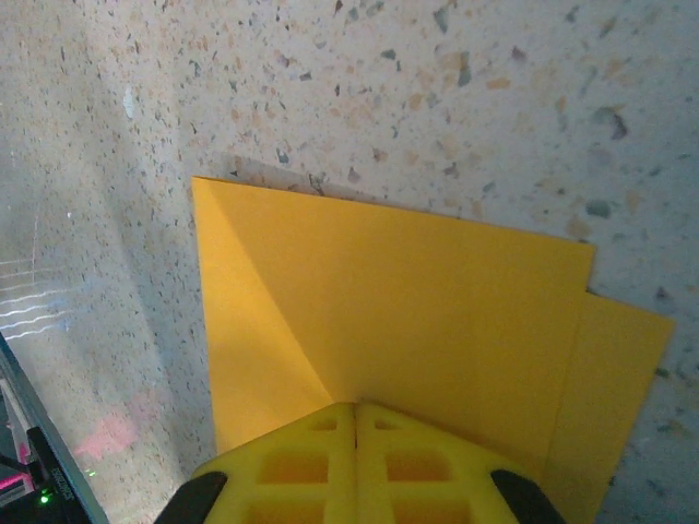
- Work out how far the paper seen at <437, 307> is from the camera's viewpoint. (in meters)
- 0.074 m
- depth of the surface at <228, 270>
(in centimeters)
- 11.6 cm
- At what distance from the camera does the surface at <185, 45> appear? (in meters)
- 0.112 m
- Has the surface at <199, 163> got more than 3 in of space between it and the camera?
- yes
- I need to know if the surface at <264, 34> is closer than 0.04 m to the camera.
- no
